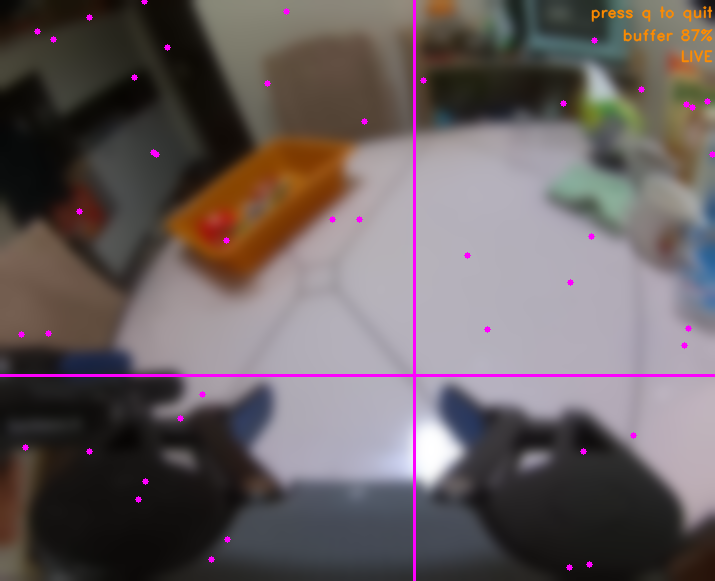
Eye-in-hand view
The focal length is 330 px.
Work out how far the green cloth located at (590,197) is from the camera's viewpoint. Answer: Approximately 0.335 m.
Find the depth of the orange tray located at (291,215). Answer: Approximately 0.450 m.
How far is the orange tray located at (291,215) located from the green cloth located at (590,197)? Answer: Approximately 0.409 m.
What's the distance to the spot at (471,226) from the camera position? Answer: Approximately 0.396 m.
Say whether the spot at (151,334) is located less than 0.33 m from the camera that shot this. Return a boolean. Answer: False
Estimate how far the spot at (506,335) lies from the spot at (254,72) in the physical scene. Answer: Approximately 1.420 m.
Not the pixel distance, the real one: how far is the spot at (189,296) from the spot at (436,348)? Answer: Approximately 0.356 m.
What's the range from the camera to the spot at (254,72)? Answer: Approximately 1.098 m.
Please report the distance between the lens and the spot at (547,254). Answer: Approximately 0.341 m.
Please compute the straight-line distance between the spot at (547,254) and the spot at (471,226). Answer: Approximately 0.104 m.
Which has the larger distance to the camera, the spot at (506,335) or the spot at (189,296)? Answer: The spot at (189,296).
